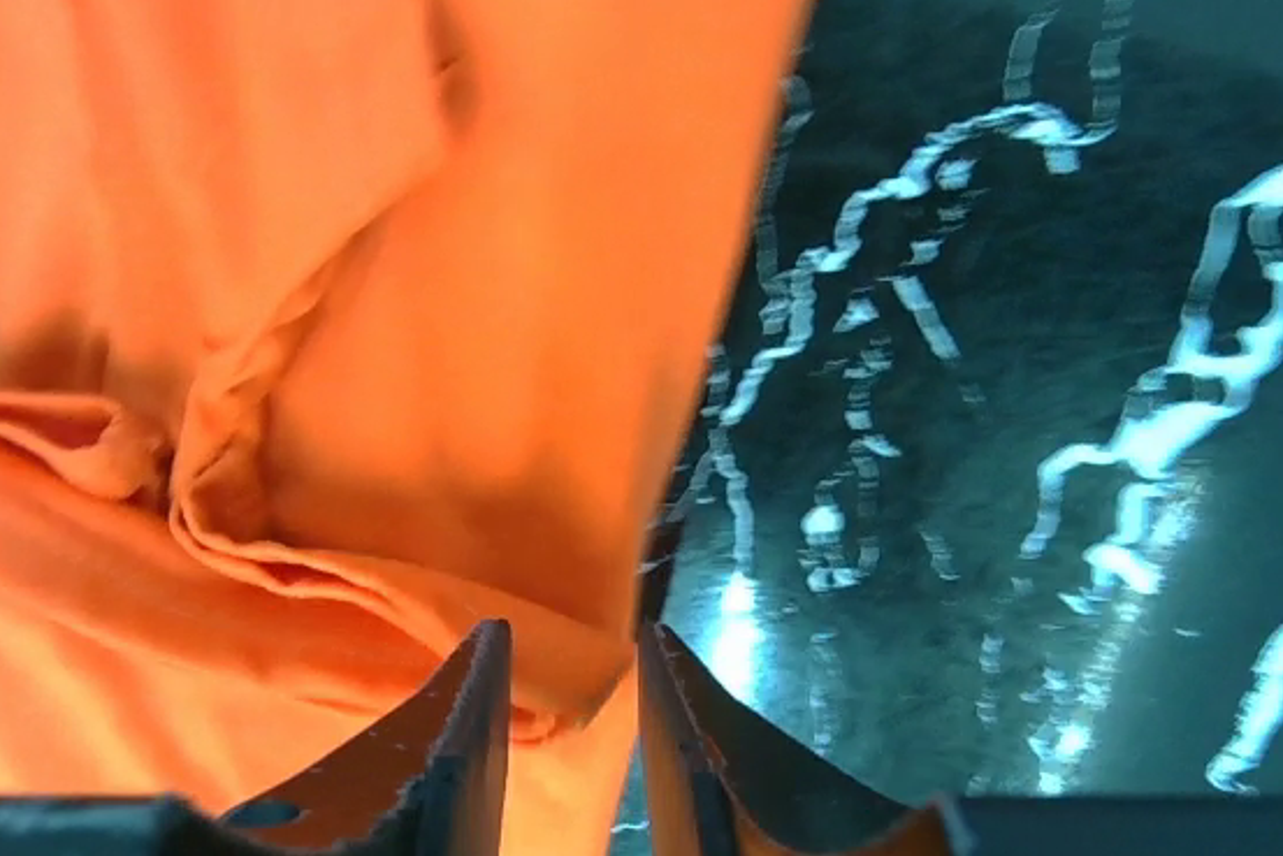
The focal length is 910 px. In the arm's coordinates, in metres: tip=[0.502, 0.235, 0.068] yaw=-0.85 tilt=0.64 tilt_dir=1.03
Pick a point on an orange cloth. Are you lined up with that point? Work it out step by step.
Orange cloth: pixel (286, 286)
Going straight down, the gripper lands at: (615, 569)
Offset right in the image ≈ -0.056 m
Offset up in the image ≈ 0.056 m
Image right, in the arm's axes = (cos(yaw), sin(yaw)) = (cos(-0.85), sin(-0.85)) = (0.660, -0.751)
Image up, in the arm's axes = (-sin(yaw), cos(yaw)) = (0.751, 0.660)
Move = offset right × image right + offset up × image up = -0.056 × (0.660, -0.751) + 0.056 × (0.751, 0.660) = (0.005, 0.079) m
Goal = tip + move = (0.502, 0.235) + (0.005, 0.079) = (0.507, 0.314) m
Length of the move = √(0.005² + 0.079²) = 0.079 m
Lined up (within 0.02 m)? 0.079 ≥ 0.02, so no
